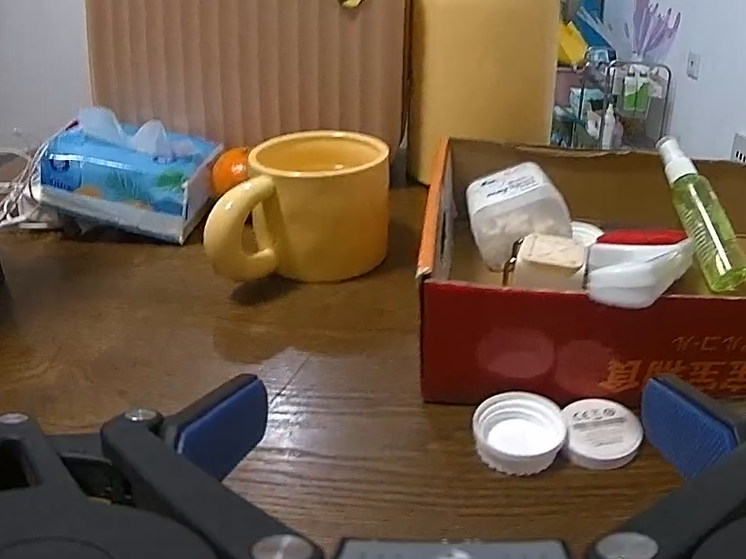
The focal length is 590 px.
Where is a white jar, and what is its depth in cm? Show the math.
Location: (513, 204)
Edge pixels: (472, 233), (558, 190)
Size in pixels = √((558 − 472)² + (233 − 190)²) = 96 px
Real size ≈ 6.5 cm
Depth = focal length × real size ÷ size in pixels = 590 × 6.5 ÷ 96 = 39.9 cm
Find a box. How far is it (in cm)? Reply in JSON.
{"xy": [487, 340], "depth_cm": 26.1}
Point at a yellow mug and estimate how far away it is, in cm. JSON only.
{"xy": [316, 194], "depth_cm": 35.2}
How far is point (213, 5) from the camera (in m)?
0.45
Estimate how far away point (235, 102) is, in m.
0.49
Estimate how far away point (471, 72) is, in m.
0.50
